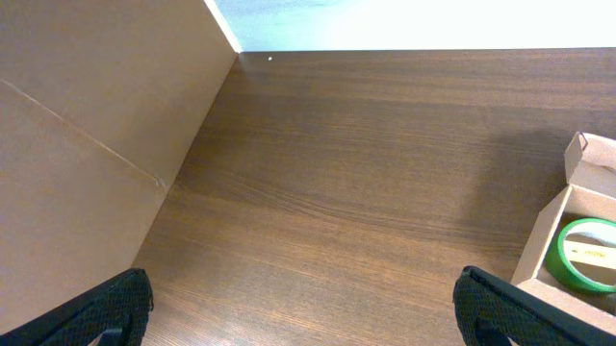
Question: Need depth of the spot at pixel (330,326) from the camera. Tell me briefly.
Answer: 47.5 centimetres from the camera.

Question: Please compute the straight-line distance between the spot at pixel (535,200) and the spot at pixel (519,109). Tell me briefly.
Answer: Around 17.8 centimetres, point to point.

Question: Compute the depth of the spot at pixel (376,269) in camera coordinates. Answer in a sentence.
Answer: It's about 49.6 centimetres away.

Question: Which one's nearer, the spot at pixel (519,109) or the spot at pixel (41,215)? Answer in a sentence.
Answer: That's the spot at pixel (41,215).

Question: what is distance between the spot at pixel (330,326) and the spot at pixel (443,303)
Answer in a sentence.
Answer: It's about 16.9 centimetres.

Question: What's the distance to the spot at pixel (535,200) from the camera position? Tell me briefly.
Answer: Depth: 47.7 centimetres.

